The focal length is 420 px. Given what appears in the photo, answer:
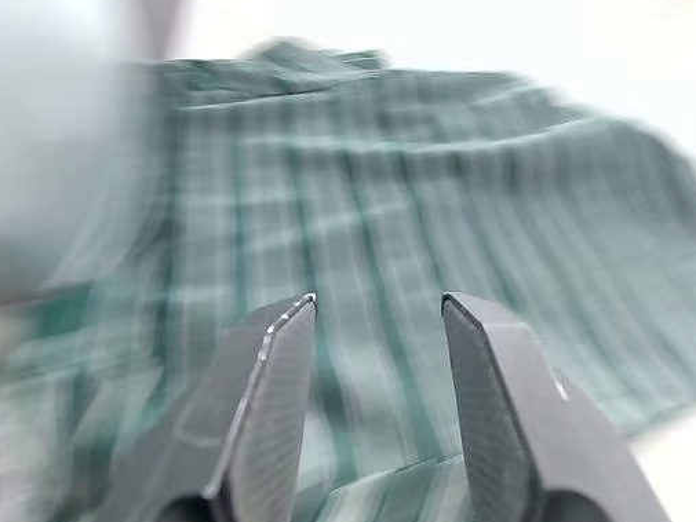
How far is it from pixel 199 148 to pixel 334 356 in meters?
0.189

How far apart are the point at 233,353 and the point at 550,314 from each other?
21.8 cm

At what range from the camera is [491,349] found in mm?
66

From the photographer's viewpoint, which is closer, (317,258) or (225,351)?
(225,351)

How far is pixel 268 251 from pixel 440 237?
0.110m

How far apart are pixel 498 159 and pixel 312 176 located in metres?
0.135

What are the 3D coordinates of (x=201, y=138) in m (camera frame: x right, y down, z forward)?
(-0.104, -0.087, 0.315)

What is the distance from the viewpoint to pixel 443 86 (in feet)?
1.205

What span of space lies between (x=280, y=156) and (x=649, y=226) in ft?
0.867

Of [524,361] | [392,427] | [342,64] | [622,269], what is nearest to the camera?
[524,361]

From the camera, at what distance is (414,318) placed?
22.9 cm

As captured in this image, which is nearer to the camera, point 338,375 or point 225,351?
point 225,351

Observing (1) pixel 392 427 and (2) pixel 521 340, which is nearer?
(2) pixel 521 340

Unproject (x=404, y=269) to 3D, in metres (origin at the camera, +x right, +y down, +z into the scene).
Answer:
(0.035, 0.005, 0.253)

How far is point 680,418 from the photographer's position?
196 mm

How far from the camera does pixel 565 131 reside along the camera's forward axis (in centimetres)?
32.3

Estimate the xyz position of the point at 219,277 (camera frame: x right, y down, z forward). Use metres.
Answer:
(-0.071, 0.010, 0.237)

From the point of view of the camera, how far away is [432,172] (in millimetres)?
302

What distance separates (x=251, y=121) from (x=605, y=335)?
11.01 inches

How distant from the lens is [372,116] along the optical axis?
338 millimetres

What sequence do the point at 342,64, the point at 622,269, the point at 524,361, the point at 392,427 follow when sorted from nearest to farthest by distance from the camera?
the point at 524,361 → the point at 392,427 → the point at 622,269 → the point at 342,64

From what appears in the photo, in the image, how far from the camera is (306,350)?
0.086m

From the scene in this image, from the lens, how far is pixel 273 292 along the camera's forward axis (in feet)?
0.765
